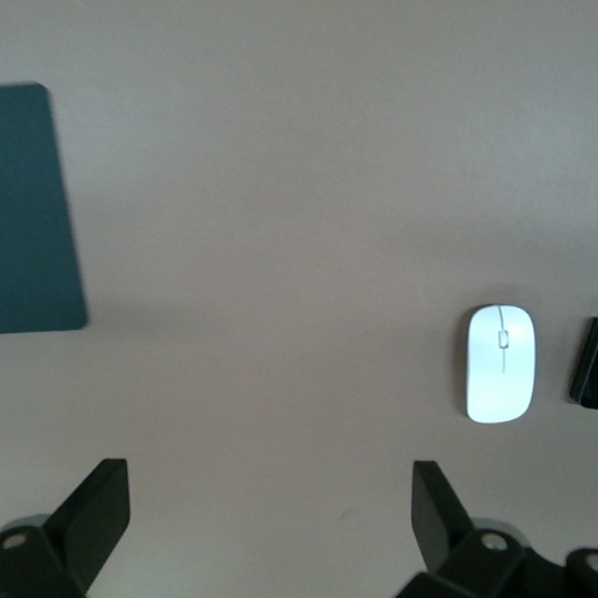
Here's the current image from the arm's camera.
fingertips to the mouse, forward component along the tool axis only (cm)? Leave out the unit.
25.0
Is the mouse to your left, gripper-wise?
no
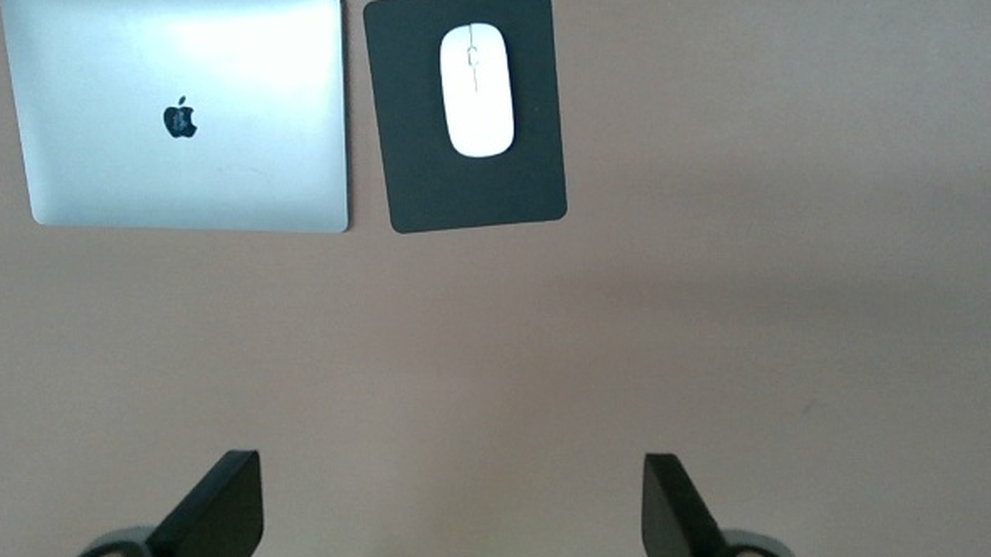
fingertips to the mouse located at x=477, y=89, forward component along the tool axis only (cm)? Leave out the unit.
41.1
